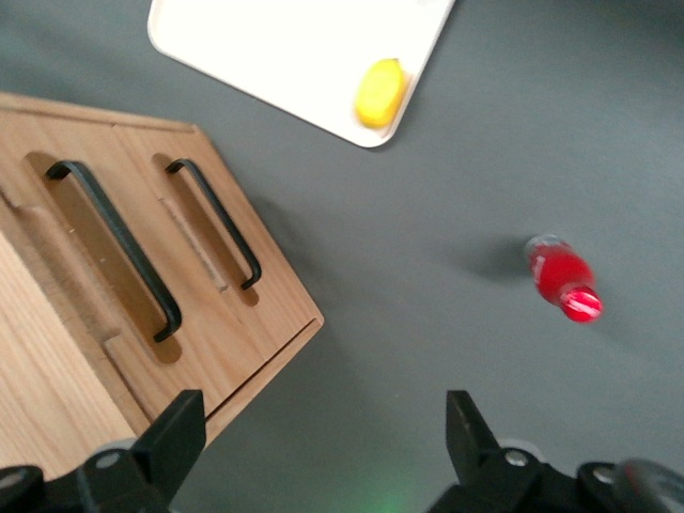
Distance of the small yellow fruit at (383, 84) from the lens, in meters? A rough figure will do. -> 0.47
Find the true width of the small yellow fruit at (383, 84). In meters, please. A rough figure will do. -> 0.05
